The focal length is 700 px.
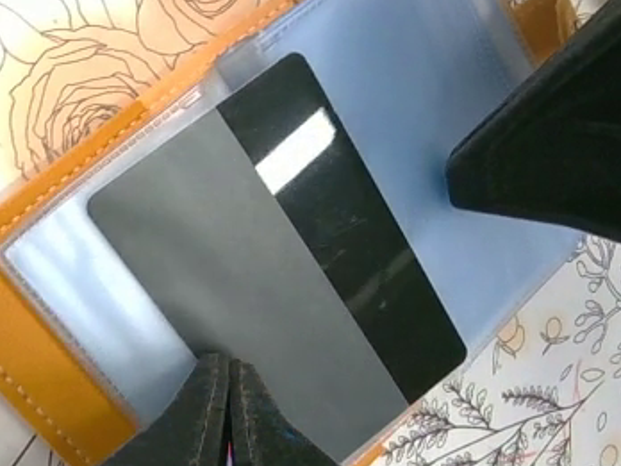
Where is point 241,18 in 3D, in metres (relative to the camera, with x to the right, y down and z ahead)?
(-0.016, -0.047, 0.159)

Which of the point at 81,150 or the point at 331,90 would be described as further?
the point at 331,90

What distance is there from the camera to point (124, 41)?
144 mm

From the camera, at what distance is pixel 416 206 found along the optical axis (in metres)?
0.171

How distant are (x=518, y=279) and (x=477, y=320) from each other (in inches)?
0.71

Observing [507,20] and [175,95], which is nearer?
[175,95]

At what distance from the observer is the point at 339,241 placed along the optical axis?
15.9 centimetres

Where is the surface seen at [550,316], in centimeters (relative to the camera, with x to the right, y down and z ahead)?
(7.2, 2.6, 21.9)

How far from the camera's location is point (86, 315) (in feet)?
0.436

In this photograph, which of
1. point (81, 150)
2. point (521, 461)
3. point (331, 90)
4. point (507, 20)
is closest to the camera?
point (81, 150)

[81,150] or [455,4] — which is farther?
[455,4]

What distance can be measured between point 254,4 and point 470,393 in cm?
12.0

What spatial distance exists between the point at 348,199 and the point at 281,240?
0.76 inches

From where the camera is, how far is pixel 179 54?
0.494 ft

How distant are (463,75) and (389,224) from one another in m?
0.042

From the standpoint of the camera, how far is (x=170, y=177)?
13.9cm

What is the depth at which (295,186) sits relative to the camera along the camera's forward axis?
153 millimetres

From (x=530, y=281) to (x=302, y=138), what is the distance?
3.17 inches

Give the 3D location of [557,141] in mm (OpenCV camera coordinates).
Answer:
(48, -18, 145)

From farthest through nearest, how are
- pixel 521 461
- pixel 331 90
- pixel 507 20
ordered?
pixel 521 461 > pixel 507 20 > pixel 331 90

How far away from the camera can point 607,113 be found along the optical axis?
13.6 centimetres

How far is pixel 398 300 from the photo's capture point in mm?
167

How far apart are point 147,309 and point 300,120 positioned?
0.052 metres
